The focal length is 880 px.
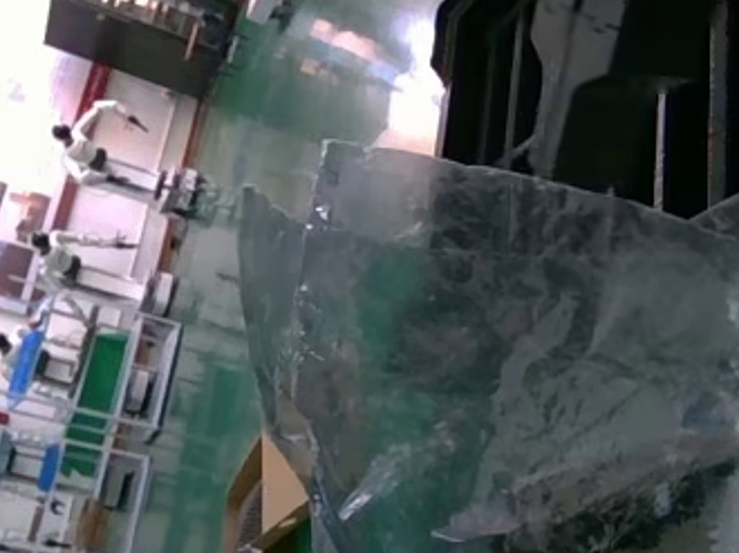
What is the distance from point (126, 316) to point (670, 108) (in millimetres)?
6895

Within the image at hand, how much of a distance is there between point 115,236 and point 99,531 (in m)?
2.463

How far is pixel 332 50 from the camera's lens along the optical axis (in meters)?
5.067

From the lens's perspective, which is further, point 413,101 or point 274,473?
point 413,101

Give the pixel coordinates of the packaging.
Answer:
(520,388)

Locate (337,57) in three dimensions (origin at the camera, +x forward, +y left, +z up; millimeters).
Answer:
(4962, 182, 1198)

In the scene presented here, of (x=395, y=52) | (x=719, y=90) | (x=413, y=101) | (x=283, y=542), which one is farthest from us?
(x=395, y=52)

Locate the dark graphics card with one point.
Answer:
(621, 500)

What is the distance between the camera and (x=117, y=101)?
813.9 centimetres

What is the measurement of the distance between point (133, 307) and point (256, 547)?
6.171 m

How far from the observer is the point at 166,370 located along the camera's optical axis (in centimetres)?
680.2

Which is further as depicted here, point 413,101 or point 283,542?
point 413,101

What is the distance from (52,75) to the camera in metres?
8.115

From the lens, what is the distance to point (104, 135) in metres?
7.943

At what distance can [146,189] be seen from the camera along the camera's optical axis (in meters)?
7.514

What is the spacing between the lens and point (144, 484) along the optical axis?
21.101ft

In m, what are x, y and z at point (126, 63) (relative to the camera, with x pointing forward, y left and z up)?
(8.060, 2.200, 1.913)

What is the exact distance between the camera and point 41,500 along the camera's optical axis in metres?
6.316

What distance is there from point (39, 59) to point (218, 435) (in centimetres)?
471.6
